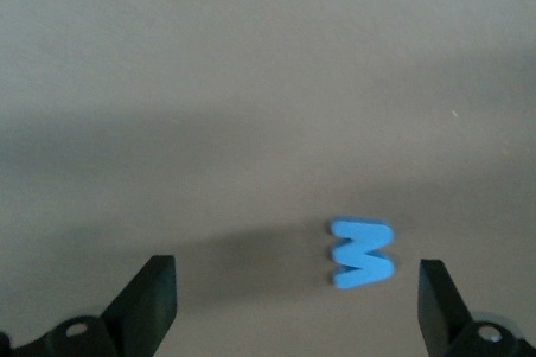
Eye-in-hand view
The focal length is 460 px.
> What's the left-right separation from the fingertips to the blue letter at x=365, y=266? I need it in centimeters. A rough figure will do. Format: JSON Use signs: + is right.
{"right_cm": 3}
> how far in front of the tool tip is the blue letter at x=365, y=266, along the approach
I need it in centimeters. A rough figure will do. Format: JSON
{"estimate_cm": 8}
